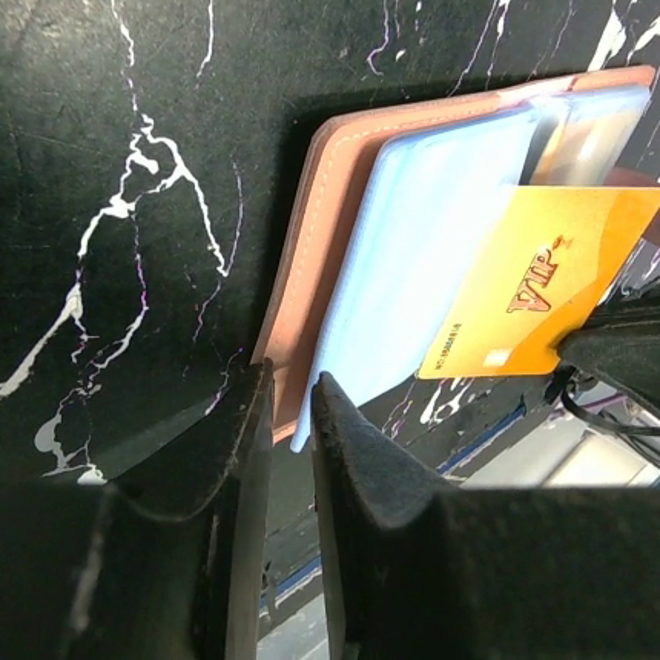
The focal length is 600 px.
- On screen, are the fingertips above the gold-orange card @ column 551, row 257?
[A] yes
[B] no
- [B]
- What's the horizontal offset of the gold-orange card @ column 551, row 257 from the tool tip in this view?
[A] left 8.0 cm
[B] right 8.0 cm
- [B]
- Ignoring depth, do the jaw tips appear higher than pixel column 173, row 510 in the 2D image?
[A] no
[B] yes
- [B]
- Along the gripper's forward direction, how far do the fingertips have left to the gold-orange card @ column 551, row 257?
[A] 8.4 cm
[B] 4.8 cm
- [B]
